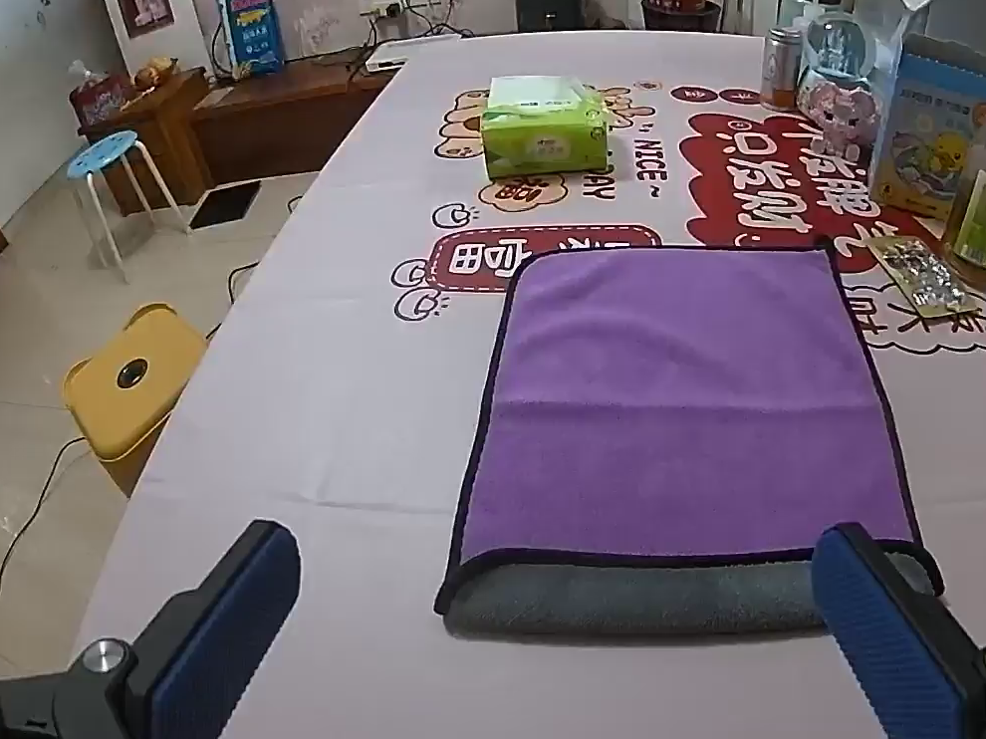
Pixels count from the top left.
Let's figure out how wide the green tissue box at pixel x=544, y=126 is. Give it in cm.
The green tissue box at pixel x=544, y=126: about 13.5 centimetres.
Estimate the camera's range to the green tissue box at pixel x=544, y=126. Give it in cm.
Depth: 61.6 centimetres.
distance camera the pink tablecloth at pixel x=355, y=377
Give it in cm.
Estimated at 47.0 centimetres.
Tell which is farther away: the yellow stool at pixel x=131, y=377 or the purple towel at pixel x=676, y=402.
The yellow stool is further.
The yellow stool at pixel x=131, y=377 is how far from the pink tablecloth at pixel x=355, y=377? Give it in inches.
My estimate is 29.6 inches.
